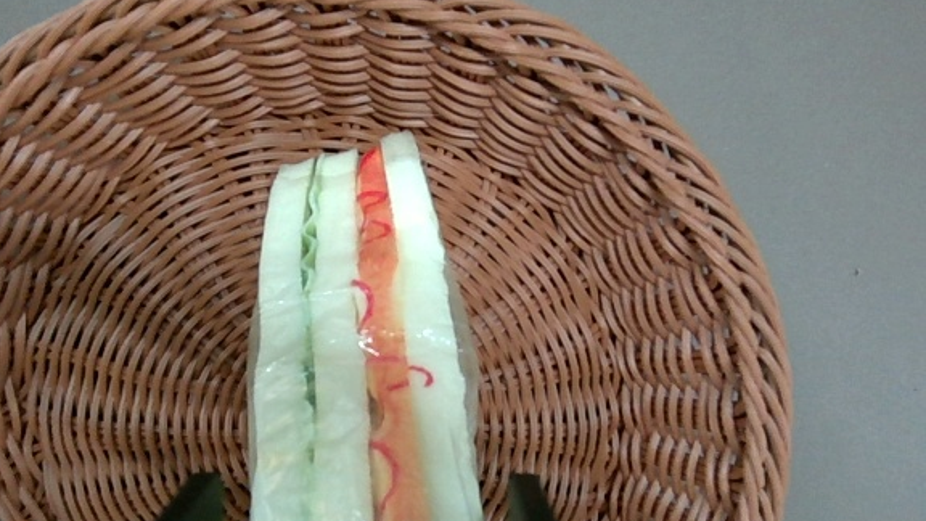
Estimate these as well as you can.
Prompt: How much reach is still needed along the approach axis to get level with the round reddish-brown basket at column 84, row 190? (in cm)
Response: 5.9 centimeters

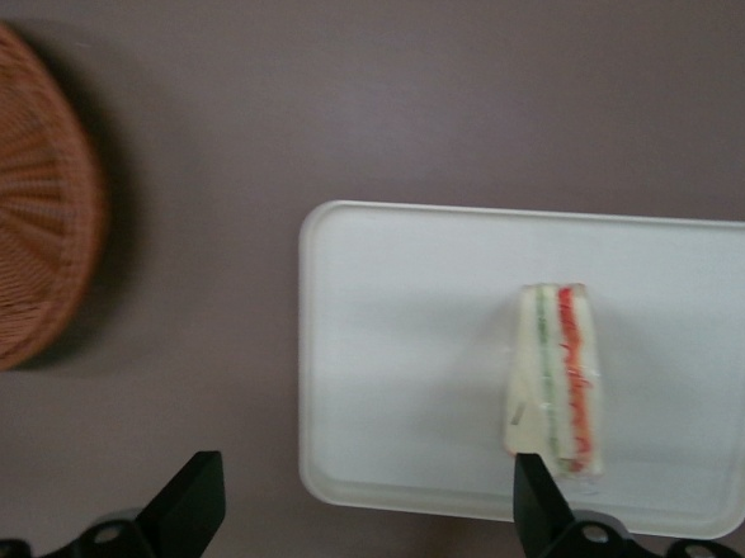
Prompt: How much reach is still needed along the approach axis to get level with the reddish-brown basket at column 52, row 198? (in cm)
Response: 25.3 centimeters

